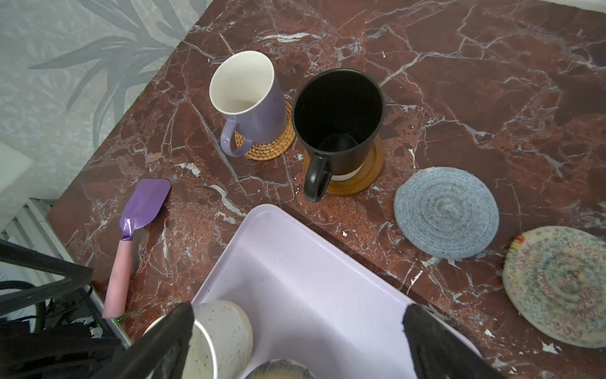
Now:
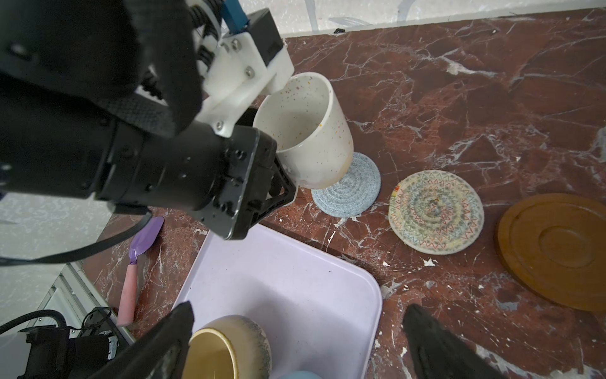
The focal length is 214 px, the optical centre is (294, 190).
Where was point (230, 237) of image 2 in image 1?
moved
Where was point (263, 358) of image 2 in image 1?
out of view
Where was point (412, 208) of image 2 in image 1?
[540, 273]
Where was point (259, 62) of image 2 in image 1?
out of view
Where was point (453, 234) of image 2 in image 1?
[594, 324]
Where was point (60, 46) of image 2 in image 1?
moved
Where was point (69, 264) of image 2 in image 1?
[27, 208]
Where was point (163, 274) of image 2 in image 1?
[169, 260]
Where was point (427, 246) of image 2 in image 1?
[555, 329]
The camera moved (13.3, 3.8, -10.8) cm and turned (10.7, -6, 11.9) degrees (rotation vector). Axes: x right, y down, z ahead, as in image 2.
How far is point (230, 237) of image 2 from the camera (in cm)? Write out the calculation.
Match in image 1: it moved, so can't triangulate
Depth by eye ~ 12.8 cm
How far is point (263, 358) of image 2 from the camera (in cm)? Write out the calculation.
Match in image 1: out of view, so can't triangulate
Depth by eye ~ 24.9 cm
